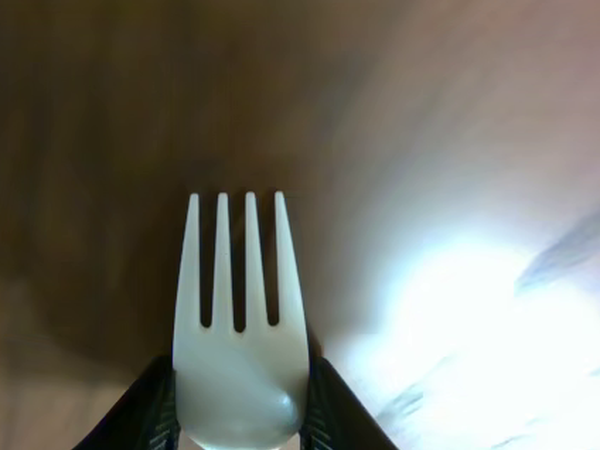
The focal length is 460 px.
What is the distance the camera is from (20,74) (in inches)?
2.91

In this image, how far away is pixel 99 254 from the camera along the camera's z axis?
0.280 feet

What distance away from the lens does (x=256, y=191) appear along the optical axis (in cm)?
8.3

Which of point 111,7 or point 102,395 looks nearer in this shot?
point 111,7

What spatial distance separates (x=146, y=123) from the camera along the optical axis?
0.255 ft

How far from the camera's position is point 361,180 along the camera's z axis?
0.273 ft

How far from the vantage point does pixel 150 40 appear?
74mm

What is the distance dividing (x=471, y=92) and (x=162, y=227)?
58 mm

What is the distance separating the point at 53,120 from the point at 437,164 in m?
0.068

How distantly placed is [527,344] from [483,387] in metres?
0.012

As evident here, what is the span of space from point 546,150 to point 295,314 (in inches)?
2.04

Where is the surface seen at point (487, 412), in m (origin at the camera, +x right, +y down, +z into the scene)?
(0.038, 0.039, 0.100)

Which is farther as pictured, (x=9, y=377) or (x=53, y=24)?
(x=9, y=377)

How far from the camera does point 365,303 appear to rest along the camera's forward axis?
0.299 ft

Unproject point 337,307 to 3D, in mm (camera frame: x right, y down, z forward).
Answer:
(7, 16, 91)

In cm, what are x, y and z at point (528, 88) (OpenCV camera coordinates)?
(3.7, -2.2, 8.0)

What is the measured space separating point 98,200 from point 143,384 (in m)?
0.035

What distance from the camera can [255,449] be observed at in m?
0.090

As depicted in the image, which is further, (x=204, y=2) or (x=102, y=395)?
(x=102, y=395)

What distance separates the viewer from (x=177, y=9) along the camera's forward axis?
0.072 meters
